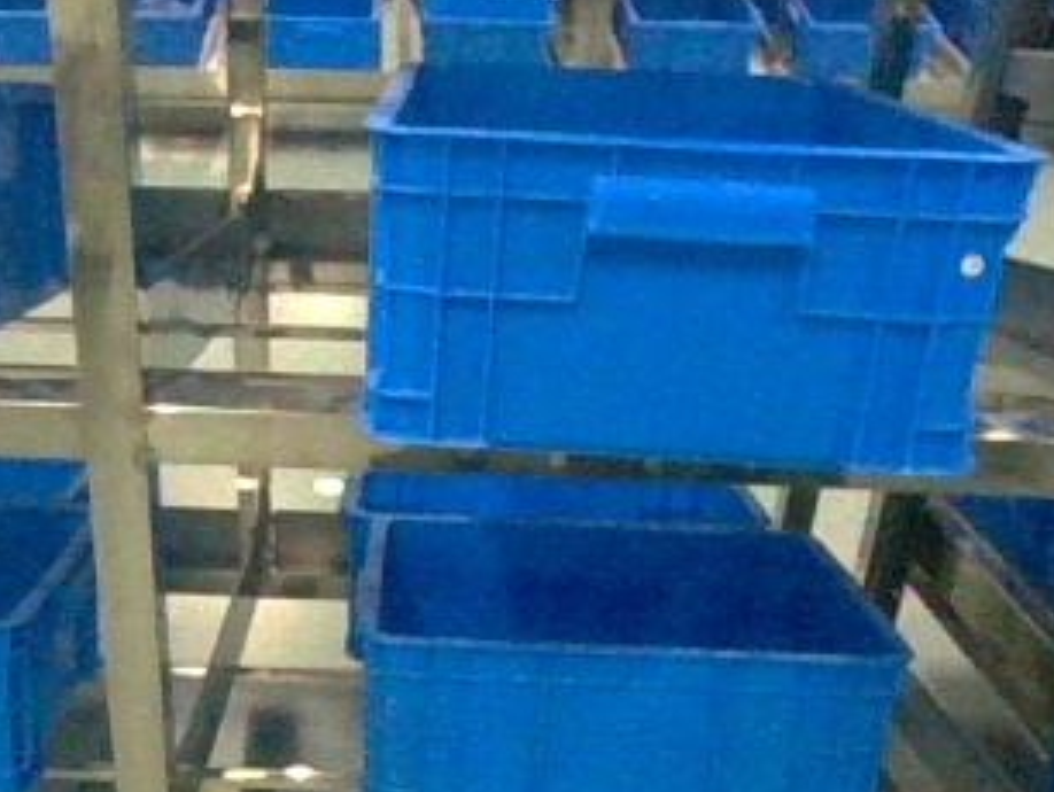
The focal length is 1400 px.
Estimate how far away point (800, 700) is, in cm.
105.6
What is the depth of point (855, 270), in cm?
66.2
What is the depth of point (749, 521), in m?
1.449
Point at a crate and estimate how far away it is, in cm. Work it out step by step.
Location: (570, 676)
Endpoints: (366, 667), (896, 692)
Span in the image = √((896 - 366)² + (692 - 667)²) = 531 px
Actual span ≈ 40.1 cm
Depth = focal length · actual span / span in the image = 1400 · 40.1 / 531 = 105.7 cm
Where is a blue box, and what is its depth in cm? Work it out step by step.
Location: (601, 256)
Endpoints: (372, 247), (998, 286)
Span in the image = √((998 - 372)² + (286 - 247)²) = 627 px
Actual span ≈ 30.3 cm
Depth = focal length · actual span / span in the image = 1400 · 30.3 / 627 = 67.7 cm
